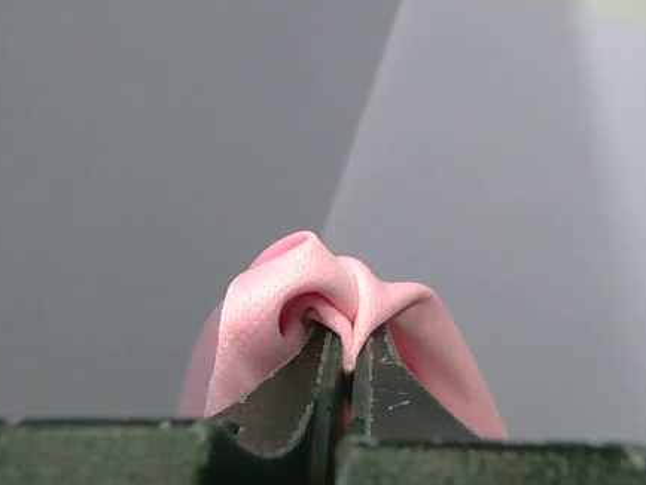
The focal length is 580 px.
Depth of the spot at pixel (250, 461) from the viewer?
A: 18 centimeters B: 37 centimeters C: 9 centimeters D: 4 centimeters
D: 4 centimeters
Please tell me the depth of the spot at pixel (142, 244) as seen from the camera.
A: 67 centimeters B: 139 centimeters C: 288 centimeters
A: 67 centimeters
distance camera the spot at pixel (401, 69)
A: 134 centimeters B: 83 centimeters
B: 83 centimeters
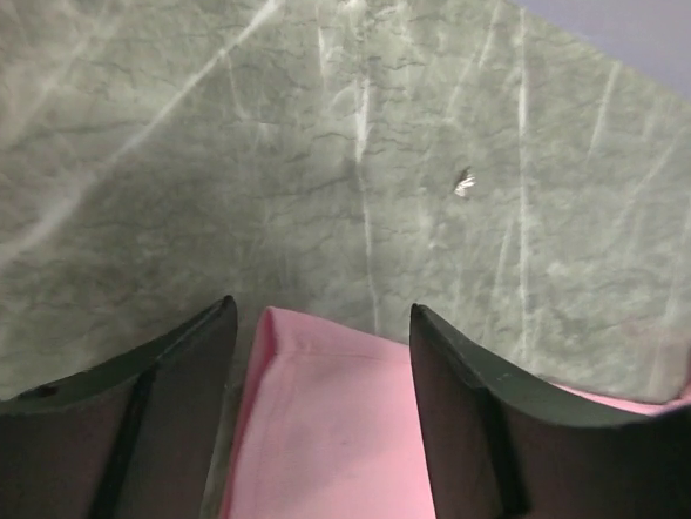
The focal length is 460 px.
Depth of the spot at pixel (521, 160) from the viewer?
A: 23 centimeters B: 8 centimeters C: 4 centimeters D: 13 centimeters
A: 23 centimeters
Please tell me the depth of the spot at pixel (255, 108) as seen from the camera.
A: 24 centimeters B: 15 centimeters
B: 15 centimeters
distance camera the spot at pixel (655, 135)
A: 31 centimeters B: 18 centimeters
A: 31 centimeters
